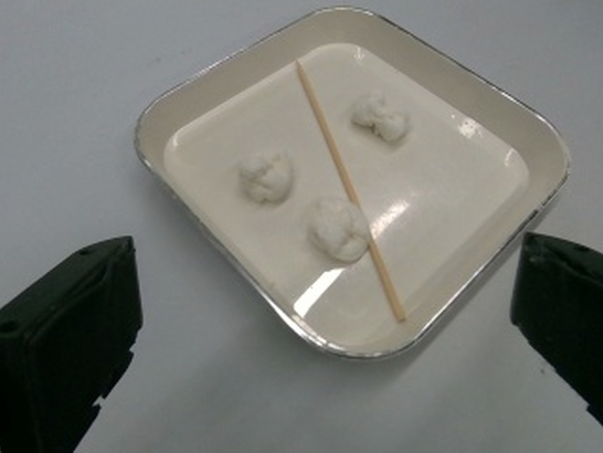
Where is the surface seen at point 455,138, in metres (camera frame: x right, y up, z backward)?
(0.075, 0.043, -0.203)

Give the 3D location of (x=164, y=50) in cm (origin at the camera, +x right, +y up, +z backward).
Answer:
(-7.8, 10.1, -23.0)

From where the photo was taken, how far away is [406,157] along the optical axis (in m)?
0.196

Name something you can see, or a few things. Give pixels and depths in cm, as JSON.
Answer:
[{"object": "small white tray", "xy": [487, 121], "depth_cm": 20.5}, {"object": "wooden stick", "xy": [349, 189], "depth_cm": 18.4}]

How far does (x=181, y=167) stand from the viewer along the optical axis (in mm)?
187

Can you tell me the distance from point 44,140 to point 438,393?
20.7cm

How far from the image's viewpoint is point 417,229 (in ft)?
0.579

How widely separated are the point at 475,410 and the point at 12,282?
0.181 metres

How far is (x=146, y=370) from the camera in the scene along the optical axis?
14.4 centimetres

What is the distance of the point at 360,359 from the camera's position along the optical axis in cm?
13.3

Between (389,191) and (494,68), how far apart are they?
0.368 feet

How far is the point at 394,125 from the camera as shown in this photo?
7.50 inches

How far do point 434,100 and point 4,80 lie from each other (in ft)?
0.756

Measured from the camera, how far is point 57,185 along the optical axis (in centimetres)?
18.1

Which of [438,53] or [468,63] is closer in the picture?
[438,53]

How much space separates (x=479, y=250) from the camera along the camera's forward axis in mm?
169

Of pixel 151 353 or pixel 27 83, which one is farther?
pixel 27 83

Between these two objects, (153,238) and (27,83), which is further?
(27,83)
